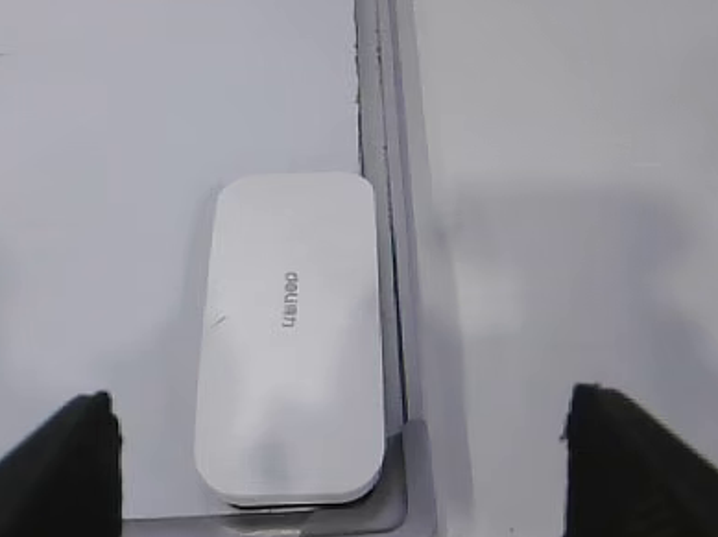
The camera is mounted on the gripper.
Q1. In terms of distance to the camera, which is greater: the spot at 2,342 or the spot at 477,65? Answer in JSON.
A1. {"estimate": "spot at 477,65"}

Q2. Which sits further from the lens, the spot at 263,298 or the spot at 656,19? Answer in JSON.
A2. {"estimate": "spot at 656,19"}

Q3. Is a white eraser in the frame? Answer in JSON.
A3. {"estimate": true}

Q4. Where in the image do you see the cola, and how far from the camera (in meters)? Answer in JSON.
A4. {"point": null, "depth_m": null}

